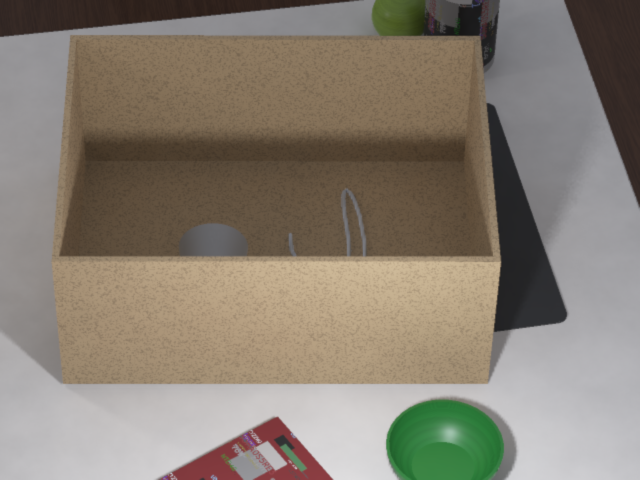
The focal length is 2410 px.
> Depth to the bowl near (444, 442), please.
7.3 ft
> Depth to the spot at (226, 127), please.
8.0 ft
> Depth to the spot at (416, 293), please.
7.1 ft
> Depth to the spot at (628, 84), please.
11.6 ft
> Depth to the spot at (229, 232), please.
7.6 ft
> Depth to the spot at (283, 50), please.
7.7 ft
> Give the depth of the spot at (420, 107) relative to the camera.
7.9 ft
